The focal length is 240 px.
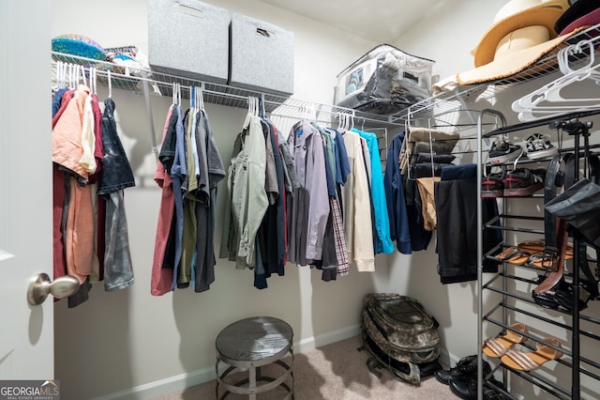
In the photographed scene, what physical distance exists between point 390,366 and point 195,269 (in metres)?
1.47

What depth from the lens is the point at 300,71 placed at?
6.09 ft

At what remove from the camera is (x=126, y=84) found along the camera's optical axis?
132 centimetres

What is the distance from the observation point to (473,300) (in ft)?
5.24

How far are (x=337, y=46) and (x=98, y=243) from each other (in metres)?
2.13

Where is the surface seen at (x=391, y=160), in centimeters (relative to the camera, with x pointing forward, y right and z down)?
(160, 61, -27)

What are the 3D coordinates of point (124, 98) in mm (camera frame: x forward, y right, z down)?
(1386, -1012, -586)

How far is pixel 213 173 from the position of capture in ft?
3.64

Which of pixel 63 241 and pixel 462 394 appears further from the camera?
pixel 462 394

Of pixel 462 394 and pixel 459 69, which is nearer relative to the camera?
pixel 462 394

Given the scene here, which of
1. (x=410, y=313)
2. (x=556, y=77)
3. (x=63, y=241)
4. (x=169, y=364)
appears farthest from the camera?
(x=410, y=313)

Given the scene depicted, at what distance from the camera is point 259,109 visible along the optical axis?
141 cm

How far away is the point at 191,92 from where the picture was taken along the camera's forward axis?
3.94 ft

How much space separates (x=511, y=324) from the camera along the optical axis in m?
1.40

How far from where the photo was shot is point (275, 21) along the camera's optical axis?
177 cm

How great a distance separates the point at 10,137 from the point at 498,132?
165 centimetres

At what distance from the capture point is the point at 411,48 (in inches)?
79.5

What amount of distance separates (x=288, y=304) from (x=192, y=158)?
4.33 ft

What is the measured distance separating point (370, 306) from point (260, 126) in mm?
1639

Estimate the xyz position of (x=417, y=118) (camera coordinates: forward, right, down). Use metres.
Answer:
(1.79, 0.88, -0.60)

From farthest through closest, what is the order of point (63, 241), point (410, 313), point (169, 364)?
point (410, 313) → point (169, 364) → point (63, 241)

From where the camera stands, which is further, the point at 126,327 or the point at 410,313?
the point at 410,313

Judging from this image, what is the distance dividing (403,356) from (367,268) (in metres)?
0.78
